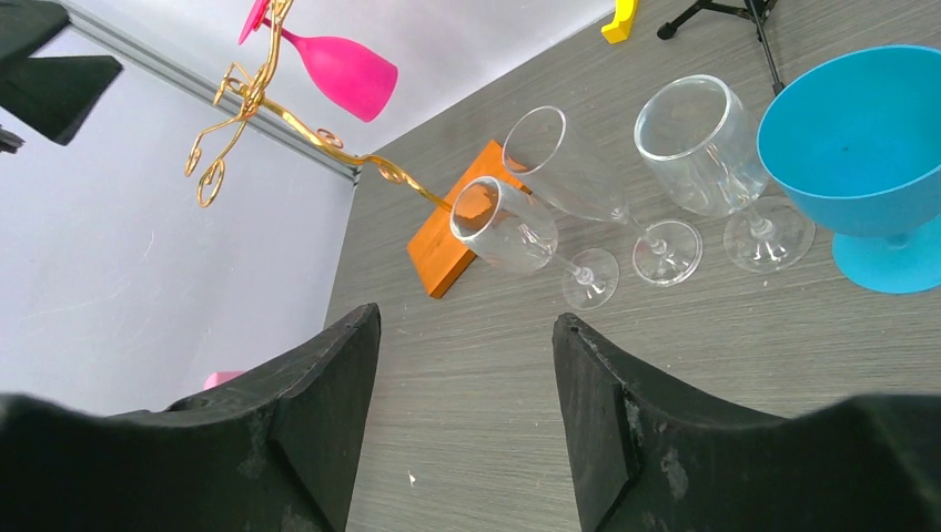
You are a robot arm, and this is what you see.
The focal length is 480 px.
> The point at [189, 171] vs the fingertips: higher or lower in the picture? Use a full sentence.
In the picture, the point at [189, 171] appears higher than the fingertips.
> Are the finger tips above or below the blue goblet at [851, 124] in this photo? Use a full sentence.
In the photo, the finger tips are below the blue goblet at [851, 124].
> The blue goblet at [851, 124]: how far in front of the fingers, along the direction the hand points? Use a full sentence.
Measured along the approach axis, the fingertips are short of the blue goblet at [851, 124] by 16.2 centimeters.
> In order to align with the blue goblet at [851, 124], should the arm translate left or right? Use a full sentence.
Relative to the end effector, the blue goblet at [851, 124] falls on the right.
